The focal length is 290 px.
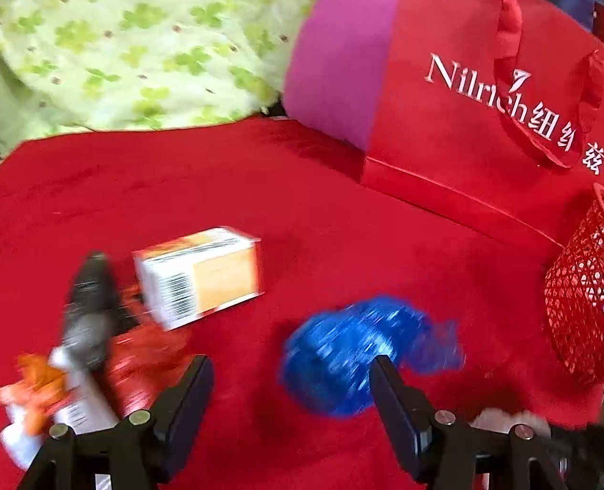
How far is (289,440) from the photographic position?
15.4 cm

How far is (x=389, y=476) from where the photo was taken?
13.6 cm

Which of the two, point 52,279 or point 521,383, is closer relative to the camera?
point 521,383

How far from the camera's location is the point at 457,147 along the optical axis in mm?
290

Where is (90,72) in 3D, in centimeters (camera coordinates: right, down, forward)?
(-52.3, -47.2, 50.3)

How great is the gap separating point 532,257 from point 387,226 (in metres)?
0.226

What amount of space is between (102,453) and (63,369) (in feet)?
0.465

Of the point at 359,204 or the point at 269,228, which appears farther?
the point at 359,204

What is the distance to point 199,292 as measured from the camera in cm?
18.5

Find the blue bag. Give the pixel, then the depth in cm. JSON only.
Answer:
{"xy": [347, 353], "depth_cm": 14.8}

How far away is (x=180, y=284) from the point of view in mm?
173

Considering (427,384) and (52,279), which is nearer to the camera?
(427,384)

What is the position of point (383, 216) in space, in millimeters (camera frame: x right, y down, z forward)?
(96, -35, 332)

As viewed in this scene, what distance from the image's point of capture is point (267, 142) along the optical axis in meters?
0.486

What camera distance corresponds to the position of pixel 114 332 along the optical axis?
0.172 meters

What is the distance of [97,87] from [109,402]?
73.2 cm

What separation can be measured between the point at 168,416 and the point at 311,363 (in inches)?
3.86

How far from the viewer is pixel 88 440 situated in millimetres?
53
